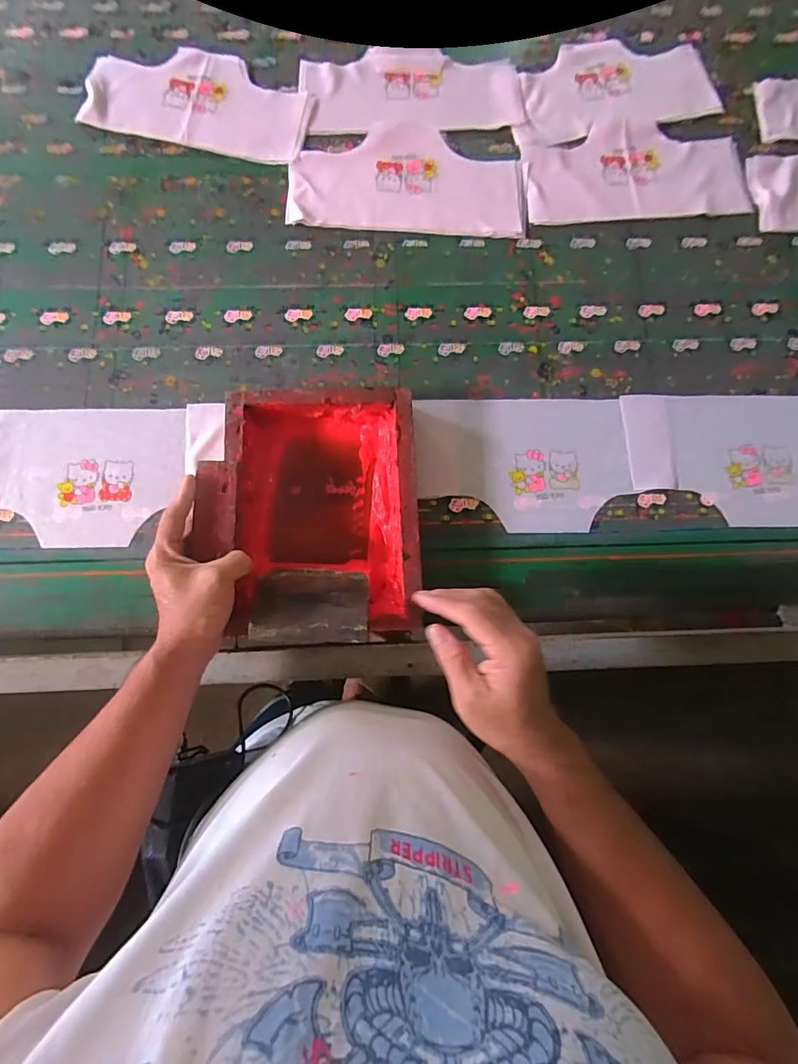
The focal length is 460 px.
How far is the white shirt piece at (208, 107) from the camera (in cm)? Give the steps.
Endpoints: (87, 75), (307, 123)
Physical size ≈ 31.5 cm
Size in the image = sqrt((307 - 87)^2 + (123 - 75)^2) = 225 px
Distance from the camera = focal length * physical size / size in the image = 460 * 31.5 / 225 = 64.4 cm
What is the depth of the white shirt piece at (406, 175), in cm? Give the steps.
Endpoints: (288, 172), (522, 186)
Physical size ≈ 31.6 cm
Size in the image = sqrt((522 - 288)^2 + (186 - 172)^2) = 234 px
Distance from the camera = focal length * physical size / size in the image = 460 * 31.6 / 234 = 62.1 cm
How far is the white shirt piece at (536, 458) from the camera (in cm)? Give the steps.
Endpoints: (415, 467), (630, 467)
Physical size ≈ 25.6 cm
Size in the image = 630 - 415 = 215 px
Distance from the camera = focal length * physical size / size in the image = 460 * 25.6 / 215 = 54.8 cm
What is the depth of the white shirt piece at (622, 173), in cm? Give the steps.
Endpoints: (523, 177), (740, 163)
Physical size ≈ 30.0 cm
Size in the image = sqrt((740 - 523)^2 + (177 - 163)^2) = 217 px
Distance from the camera = focal length * physical size / size in the image = 460 * 30.0 / 217 = 63.6 cm
